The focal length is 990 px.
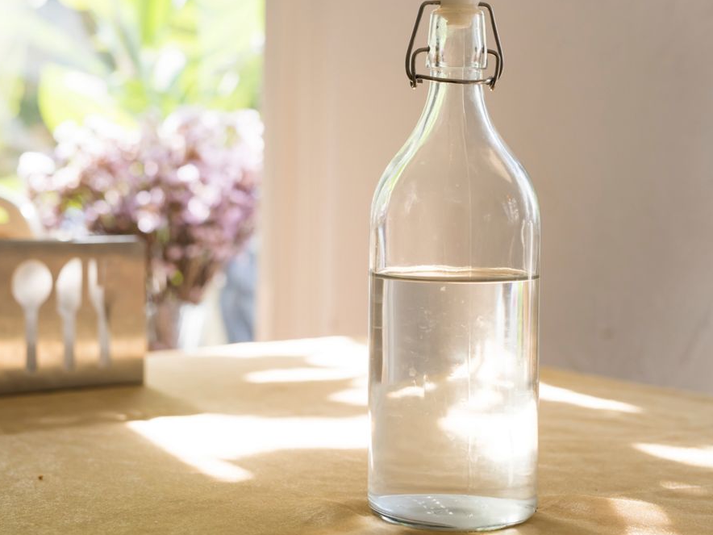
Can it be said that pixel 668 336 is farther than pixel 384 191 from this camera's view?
Yes

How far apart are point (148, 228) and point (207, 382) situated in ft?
5.69

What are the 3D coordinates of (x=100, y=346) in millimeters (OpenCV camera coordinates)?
(-278, 86, 1076)

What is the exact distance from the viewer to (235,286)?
3.70 meters

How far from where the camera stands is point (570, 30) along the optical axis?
1.64 m

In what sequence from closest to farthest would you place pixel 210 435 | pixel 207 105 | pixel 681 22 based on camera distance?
pixel 210 435, pixel 681 22, pixel 207 105

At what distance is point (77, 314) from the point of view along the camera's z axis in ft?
3.45

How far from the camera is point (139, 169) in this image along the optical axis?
113 inches

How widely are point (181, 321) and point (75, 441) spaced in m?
2.23

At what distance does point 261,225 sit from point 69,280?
1471 millimetres

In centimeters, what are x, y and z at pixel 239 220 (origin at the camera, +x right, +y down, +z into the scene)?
(-35, -14, 298)

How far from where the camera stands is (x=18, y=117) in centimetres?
348

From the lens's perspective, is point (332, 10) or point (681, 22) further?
point (332, 10)

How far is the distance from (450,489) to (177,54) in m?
3.36

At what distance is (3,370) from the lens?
102cm

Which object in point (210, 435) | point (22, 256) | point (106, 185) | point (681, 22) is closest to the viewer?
point (210, 435)

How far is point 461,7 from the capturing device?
58 centimetres

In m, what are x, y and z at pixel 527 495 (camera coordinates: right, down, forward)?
(0.10, 0.14, 0.60)

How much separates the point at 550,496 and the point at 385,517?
0.41 ft

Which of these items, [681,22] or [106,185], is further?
[106,185]

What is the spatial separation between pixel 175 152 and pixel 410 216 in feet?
7.81

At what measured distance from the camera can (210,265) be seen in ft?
9.88

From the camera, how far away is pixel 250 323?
3.72 meters
